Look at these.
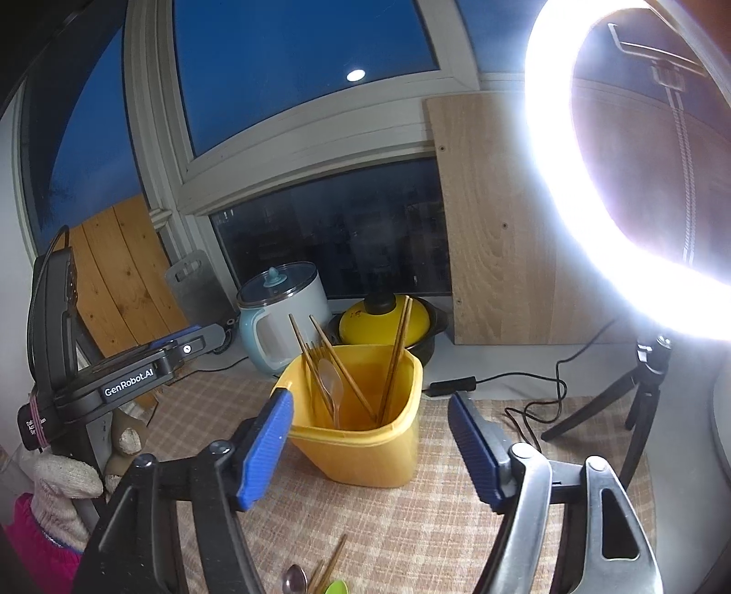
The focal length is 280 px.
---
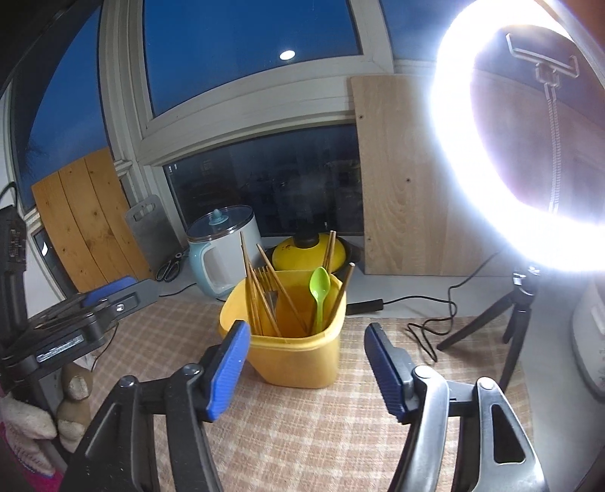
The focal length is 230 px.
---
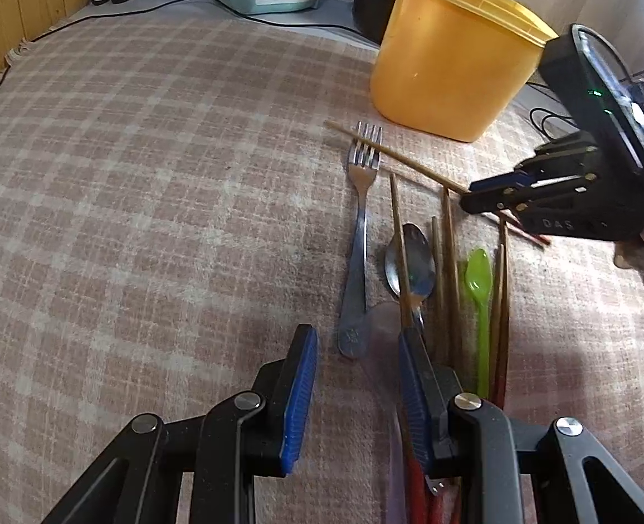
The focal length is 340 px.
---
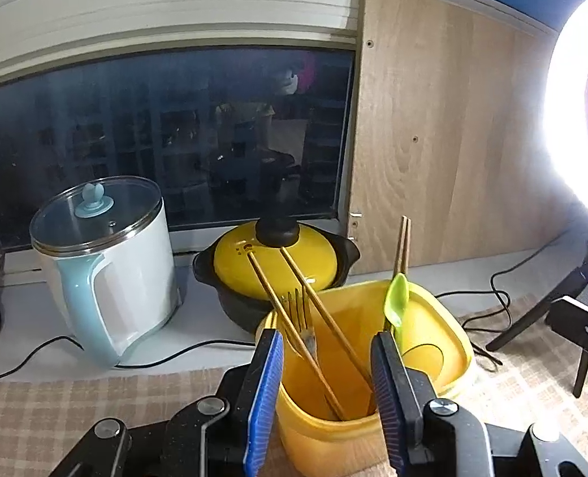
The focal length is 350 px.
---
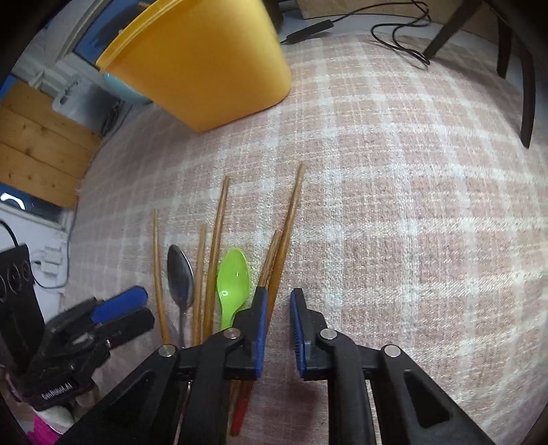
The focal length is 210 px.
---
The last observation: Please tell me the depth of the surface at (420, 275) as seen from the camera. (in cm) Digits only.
10.3

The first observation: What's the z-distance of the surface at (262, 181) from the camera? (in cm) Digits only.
48.6

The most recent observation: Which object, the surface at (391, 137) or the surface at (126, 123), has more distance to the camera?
surface at (126, 123)

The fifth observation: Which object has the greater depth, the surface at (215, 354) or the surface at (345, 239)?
surface at (345, 239)

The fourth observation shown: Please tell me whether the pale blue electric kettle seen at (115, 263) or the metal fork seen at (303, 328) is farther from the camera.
pale blue electric kettle

